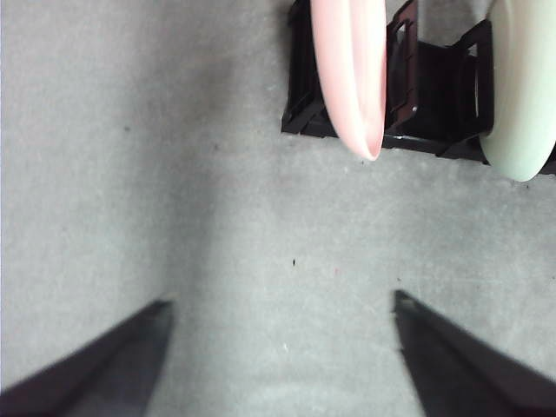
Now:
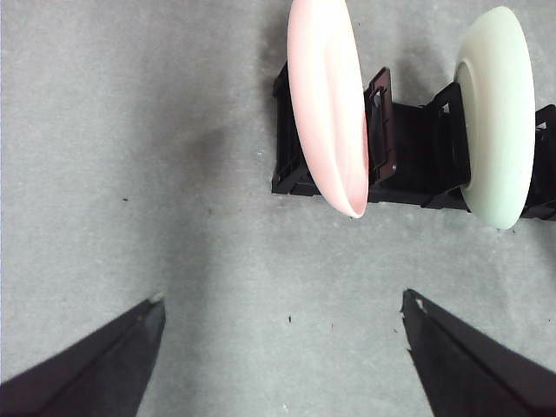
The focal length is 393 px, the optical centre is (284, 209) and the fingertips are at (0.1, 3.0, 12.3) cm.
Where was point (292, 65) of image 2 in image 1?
out of view
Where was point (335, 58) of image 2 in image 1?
out of view
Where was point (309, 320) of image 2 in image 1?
[314, 264]
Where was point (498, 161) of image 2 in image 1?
[526, 106]
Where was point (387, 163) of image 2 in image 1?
[406, 105]
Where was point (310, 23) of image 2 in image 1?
out of view
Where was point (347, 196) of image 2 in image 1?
[363, 137]
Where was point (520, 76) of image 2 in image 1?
out of view
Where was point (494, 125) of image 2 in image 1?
[527, 66]
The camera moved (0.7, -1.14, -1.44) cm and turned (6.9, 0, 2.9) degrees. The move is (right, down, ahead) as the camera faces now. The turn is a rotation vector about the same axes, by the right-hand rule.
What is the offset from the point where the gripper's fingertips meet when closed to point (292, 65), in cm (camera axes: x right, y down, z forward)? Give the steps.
Match in image 1: out of view, so can't triangulate
Estimated depth ≈ 25.8 cm
Right of the camera = (x - centre x) × depth / focal length = (292 - 284) × 25.8 / 393 = 0.5 cm
Down from the camera = (y - centre y) × depth / focal length = (65 - 209) × 25.8 / 393 = -9.5 cm
From the fingertips = (right, down, depth) - fingertips = (0.5, -9.5, 25.8) - (0.1, 3.0, 12.3) = (0.4, -12.5, 13.5) cm
If I closed now, would that point be between the fingertips? no
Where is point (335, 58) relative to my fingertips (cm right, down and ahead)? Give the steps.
Match in image 1: out of view, so can't triangulate
Estimated depth ≈ 32.0 cm
Right of the camera = (x - centre x) × depth / focal length = (335 - 284) × 32.0 / 393 = 4.2 cm
Down from the camera = (y - centre y) × depth / focal length = (58 - 209) × 32.0 / 393 = -12.3 cm
From the fingertips = (right, down, depth) - fingertips = (4.2, -12.3, 32.0) - (0.1, 3.0, 12.3) = (4.1, -15.3, 19.7) cm
If I closed now, would that point be between the fingertips? no
